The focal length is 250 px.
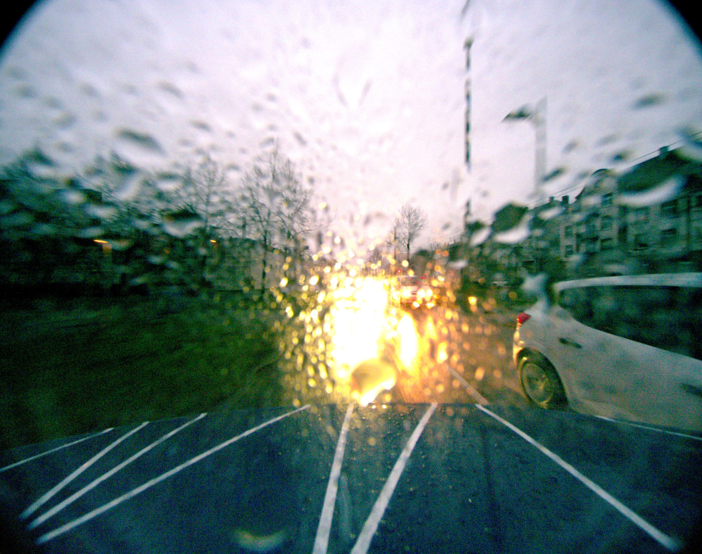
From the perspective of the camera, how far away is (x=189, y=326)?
8293 millimetres

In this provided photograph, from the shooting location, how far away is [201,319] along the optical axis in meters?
9.66

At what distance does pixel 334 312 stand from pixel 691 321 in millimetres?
10858

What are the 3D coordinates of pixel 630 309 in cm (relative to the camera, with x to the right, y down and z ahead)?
(216, 23, 192)

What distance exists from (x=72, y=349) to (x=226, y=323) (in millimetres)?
3912

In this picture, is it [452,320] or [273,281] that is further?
[273,281]

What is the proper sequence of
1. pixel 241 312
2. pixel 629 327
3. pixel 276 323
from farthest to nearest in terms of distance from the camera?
1. pixel 241 312
2. pixel 276 323
3. pixel 629 327

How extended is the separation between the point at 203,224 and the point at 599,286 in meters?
41.7

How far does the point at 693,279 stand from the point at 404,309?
3825 centimetres

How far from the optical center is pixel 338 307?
47.3ft

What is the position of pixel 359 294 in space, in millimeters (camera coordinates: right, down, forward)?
(426, 963, 15488)

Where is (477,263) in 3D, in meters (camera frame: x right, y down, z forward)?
(38.71, -4.96, 76.29)

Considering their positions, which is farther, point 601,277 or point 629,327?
point 601,277

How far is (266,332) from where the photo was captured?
747cm

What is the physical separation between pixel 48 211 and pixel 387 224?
26.8 meters

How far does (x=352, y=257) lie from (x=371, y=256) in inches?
1514

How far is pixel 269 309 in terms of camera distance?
12.1 metres

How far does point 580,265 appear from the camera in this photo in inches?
1611

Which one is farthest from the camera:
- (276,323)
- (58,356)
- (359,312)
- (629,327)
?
(359,312)

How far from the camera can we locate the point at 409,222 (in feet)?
84.1

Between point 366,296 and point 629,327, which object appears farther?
point 366,296

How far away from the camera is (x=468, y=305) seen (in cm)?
1178

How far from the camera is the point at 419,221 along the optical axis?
24181mm
